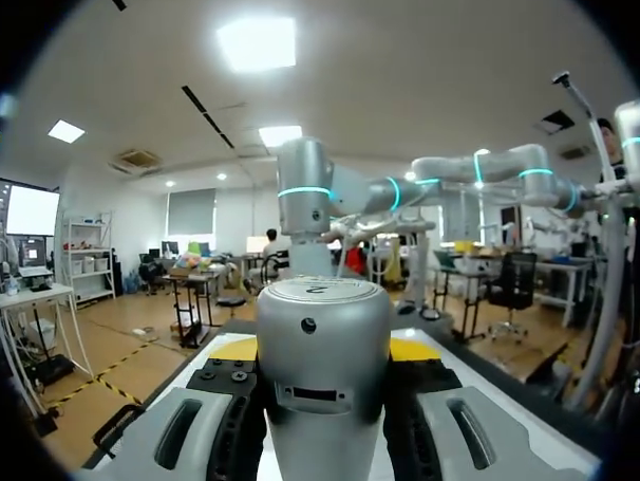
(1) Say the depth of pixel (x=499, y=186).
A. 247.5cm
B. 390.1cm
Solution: B
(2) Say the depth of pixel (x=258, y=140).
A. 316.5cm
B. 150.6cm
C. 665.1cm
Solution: A
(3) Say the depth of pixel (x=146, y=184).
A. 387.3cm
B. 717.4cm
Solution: A
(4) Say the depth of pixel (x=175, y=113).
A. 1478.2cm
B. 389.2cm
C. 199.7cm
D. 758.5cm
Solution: C
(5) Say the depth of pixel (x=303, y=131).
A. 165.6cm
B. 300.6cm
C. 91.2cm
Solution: B
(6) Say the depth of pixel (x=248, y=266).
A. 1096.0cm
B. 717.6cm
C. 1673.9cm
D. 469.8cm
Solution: D
